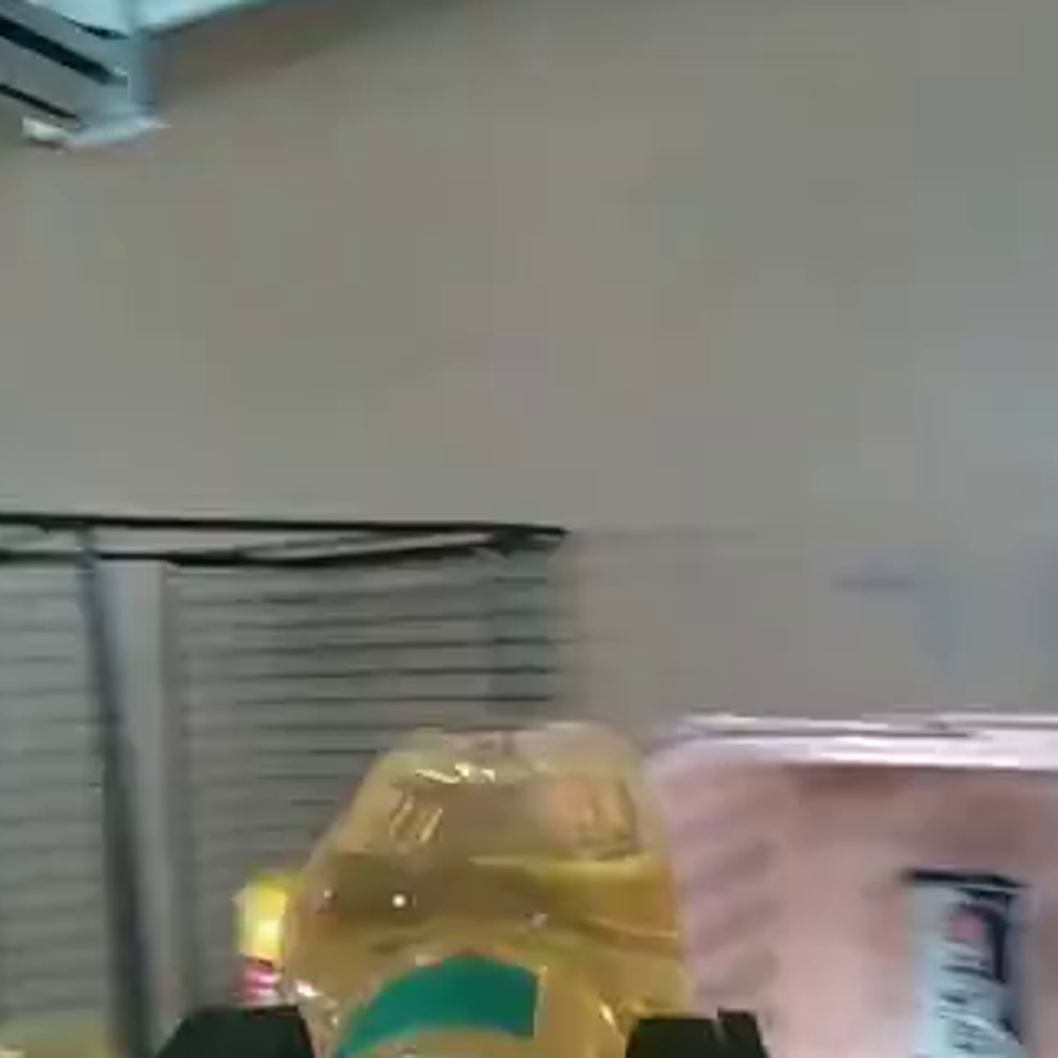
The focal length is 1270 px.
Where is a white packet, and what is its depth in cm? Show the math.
Location: (964, 997)
Opposite edges: (910, 998), (1018, 996)
Apparent span = √((1018 - 910)² + (998 - 996)²) = 108 px
True span ≈ 3.9 cm
Distance from the camera = focal length × true span / apparent span = 1270 × 3.9 / 108 = 45.9 cm
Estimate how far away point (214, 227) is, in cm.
64.0
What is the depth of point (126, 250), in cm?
66.6
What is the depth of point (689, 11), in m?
0.525
